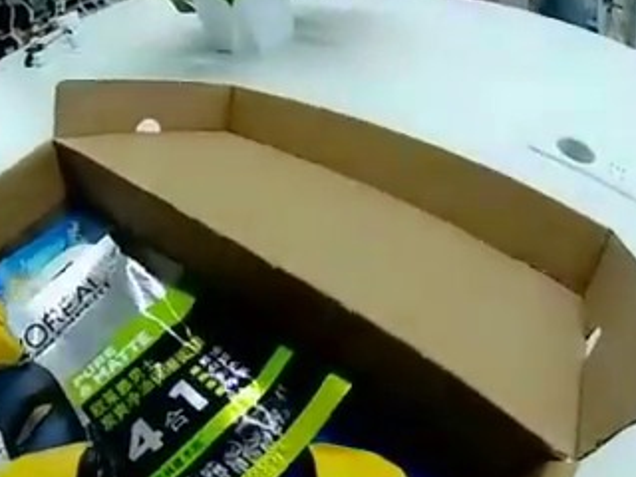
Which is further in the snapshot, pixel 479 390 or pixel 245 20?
pixel 245 20

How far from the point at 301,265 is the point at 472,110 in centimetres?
33.1

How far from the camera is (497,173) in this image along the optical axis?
224 millimetres

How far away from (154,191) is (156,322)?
0.06 metres

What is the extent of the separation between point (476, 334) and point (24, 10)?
6.73 metres

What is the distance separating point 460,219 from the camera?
0.24 metres

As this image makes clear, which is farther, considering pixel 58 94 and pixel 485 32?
pixel 485 32

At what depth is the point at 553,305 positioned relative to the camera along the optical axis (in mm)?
174

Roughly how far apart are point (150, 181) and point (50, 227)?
0.384 ft

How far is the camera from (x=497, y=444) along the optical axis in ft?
0.31

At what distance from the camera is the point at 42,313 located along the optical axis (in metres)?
0.18

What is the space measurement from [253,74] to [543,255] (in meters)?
0.40

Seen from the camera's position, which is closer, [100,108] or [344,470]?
[344,470]

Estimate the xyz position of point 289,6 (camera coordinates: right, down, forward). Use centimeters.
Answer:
(-2.2, -34.9, 56.8)

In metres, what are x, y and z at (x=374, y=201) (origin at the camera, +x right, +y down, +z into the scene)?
(0.033, -0.021, 0.242)

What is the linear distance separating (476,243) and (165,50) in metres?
0.62

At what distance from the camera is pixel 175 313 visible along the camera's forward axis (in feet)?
0.53

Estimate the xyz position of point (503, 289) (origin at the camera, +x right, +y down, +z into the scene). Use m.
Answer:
(0.082, 0.020, 0.169)

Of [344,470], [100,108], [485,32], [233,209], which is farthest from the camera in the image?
[485,32]

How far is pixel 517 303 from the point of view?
0.16 meters

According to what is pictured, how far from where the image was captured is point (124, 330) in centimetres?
16.0

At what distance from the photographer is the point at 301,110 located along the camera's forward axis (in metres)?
0.29

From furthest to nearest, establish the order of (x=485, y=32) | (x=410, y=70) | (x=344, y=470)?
(x=485, y=32), (x=410, y=70), (x=344, y=470)
